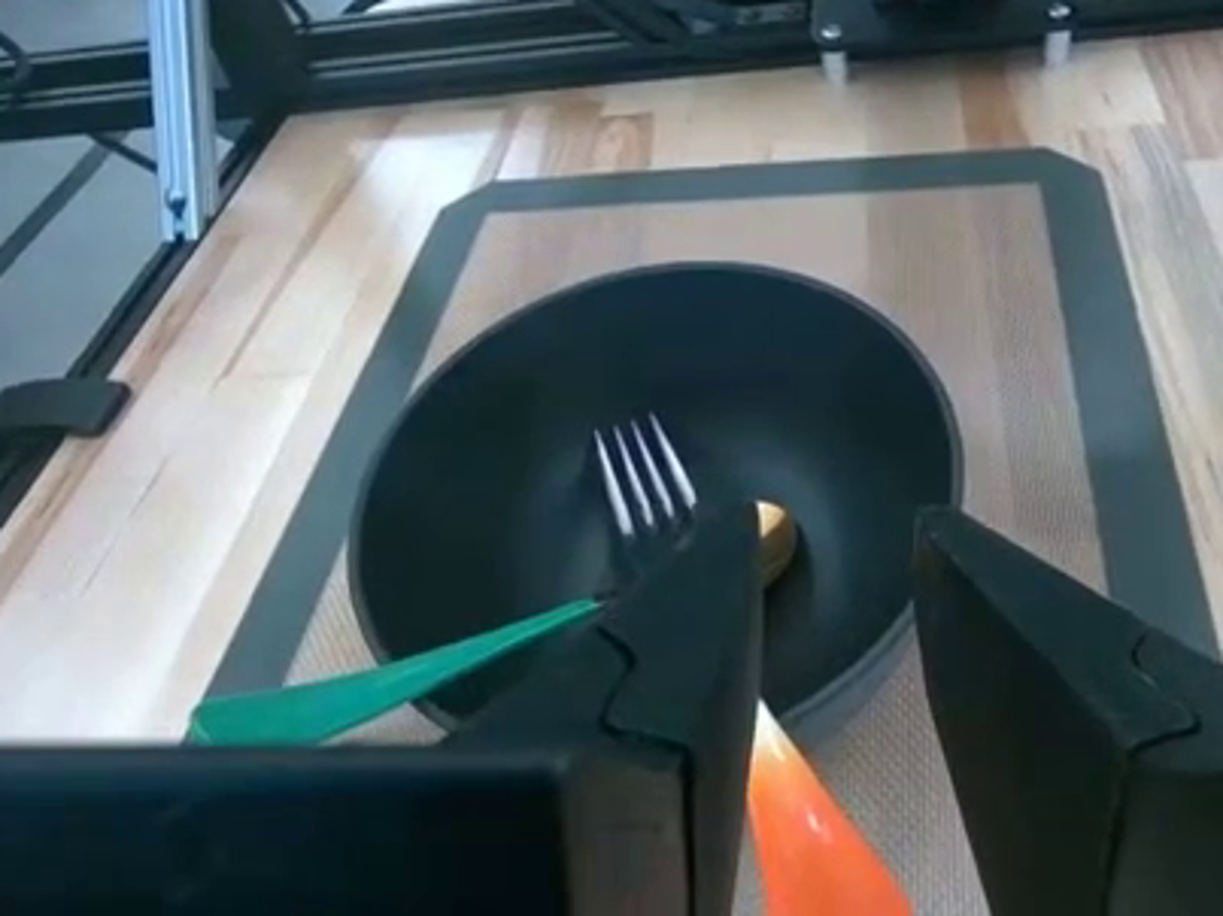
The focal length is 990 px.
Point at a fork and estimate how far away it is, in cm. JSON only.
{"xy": [644, 480], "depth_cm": 30.0}
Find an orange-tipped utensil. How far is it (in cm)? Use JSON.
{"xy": [814, 853], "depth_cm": 15.3}
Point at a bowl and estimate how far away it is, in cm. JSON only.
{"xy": [787, 386], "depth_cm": 29.6}
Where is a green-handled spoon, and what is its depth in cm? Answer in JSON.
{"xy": [308, 714], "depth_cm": 19.3}
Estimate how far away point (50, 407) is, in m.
0.390
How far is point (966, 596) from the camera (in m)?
0.086
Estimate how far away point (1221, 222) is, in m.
0.377
